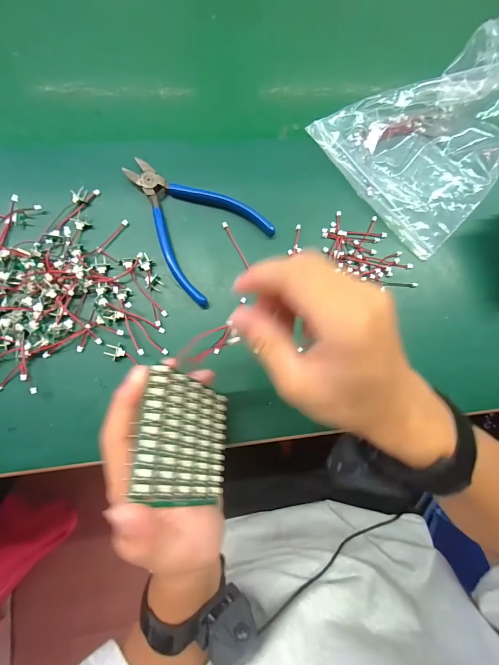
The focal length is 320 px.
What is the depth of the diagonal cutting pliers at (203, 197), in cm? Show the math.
Edge pixels: (135, 158), (207, 308)
Real size across the line of sight ≈ 15.5 cm
Size in the image = sqrt((207 - 135)^2 + (308 - 158)^2) = 166 px
Depth = focal length * real size / size in the image = 320 * 15.5 / 166 = 29.9 cm
